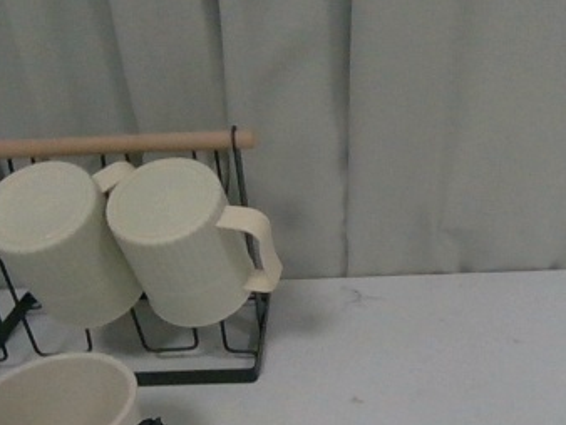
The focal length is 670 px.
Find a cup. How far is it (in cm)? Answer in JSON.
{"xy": [174, 223], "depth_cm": 41.0}
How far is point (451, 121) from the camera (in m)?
0.532
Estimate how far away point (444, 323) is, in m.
0.570
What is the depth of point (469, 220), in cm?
59.5
